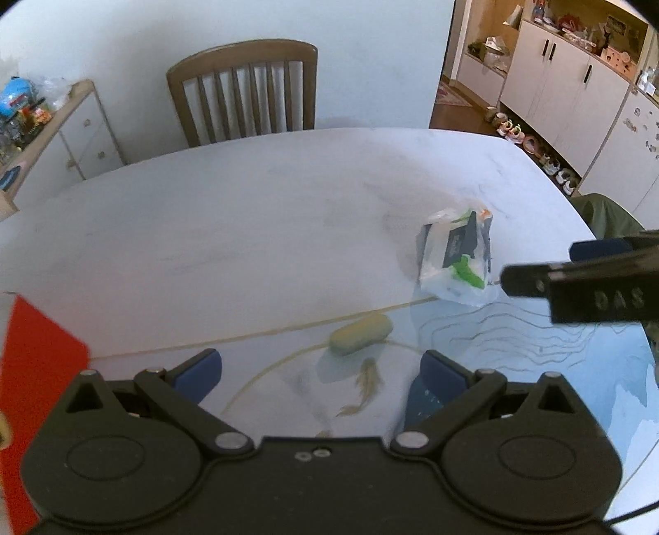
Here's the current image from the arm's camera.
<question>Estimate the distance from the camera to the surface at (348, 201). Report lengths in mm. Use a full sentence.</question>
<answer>The picture puts the surface at (348, 201) at a depth of 358 millimetres.</answer>
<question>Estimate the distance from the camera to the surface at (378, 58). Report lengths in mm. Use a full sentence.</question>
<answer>The picture puts the surface at (378, 58) at a depth of 791 millimetres.</answer>
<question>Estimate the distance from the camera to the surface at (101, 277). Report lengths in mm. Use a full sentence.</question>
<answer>The picture puts the surface at (101, 277) at a depth of 288 millimetres.</answer>
